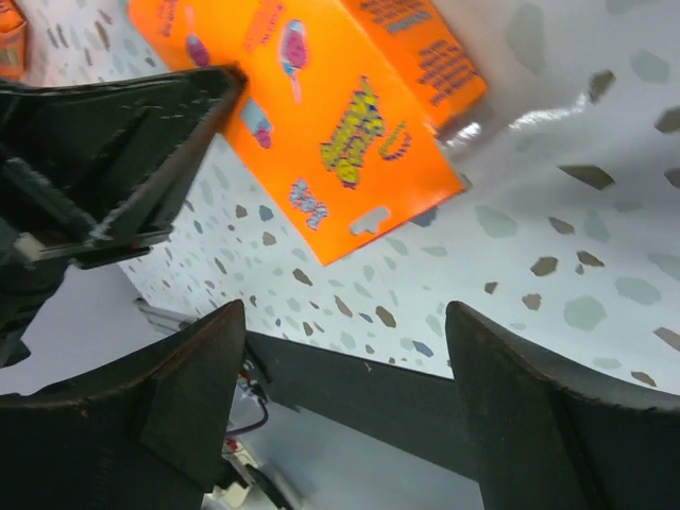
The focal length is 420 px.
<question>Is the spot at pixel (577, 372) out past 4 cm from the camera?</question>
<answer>yes</answer>
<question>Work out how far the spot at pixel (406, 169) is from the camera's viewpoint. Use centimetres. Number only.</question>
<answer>14.5</answer>
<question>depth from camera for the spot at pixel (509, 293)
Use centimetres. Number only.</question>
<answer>20.4</answer>
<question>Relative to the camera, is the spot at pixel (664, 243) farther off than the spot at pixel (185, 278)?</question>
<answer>no</answer>
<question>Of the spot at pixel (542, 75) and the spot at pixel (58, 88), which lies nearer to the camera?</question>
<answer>spot at pixel (542, 75)</answer>
